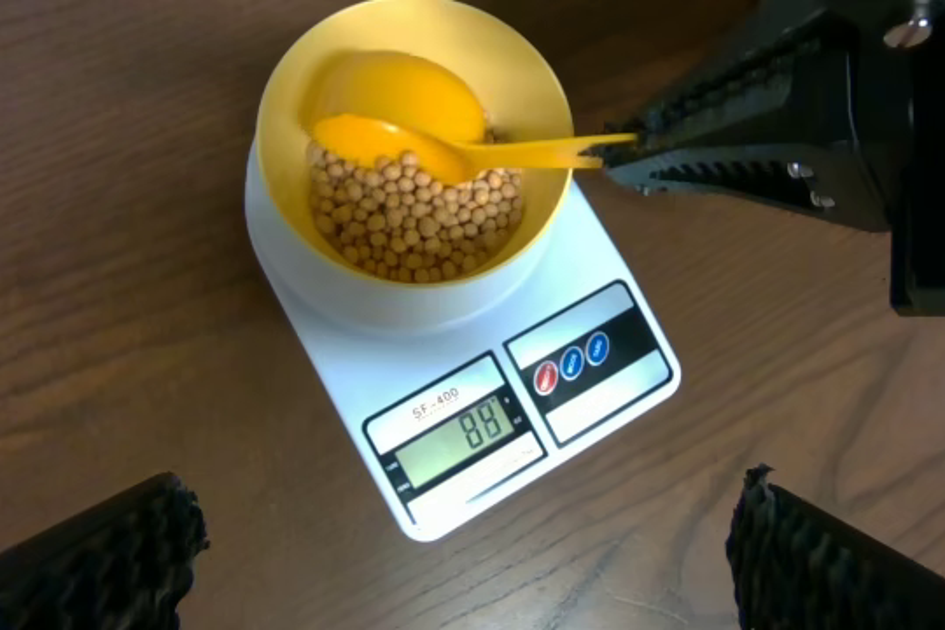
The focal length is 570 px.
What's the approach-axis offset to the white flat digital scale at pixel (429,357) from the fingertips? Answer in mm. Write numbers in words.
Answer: one hundred forty-nine millimetres
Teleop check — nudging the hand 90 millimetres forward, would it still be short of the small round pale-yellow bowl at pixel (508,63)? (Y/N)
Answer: Y
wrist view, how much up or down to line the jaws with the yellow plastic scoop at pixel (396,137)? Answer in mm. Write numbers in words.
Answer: forty millimetres up
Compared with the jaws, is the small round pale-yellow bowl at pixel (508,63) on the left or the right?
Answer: right
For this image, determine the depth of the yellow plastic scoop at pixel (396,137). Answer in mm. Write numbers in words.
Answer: two hundred three millimetres
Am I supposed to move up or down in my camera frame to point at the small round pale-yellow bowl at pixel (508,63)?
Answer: up
